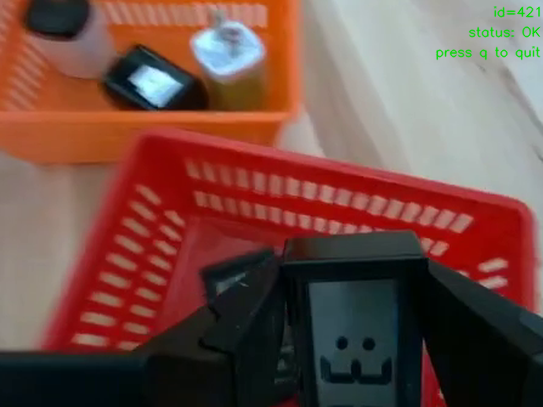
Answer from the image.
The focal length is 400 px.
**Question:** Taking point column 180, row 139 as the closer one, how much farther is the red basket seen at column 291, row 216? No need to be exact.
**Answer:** By about 1 inch.

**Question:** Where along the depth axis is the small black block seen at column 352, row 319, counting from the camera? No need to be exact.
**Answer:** It's about 4 inches away.

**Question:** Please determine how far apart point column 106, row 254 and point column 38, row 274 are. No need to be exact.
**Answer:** About 3 inches.

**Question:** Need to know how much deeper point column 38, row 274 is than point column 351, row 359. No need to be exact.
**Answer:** About 4 inches further away.

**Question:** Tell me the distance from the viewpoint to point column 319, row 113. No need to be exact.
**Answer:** That's 9 inches.

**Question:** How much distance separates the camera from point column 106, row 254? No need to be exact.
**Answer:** Approximately 6 inches.

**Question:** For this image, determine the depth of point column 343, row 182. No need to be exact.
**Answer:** The camera is 6 inches from point column 343, row 182.

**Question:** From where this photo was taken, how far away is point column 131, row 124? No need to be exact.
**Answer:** The depth is 6 inches.

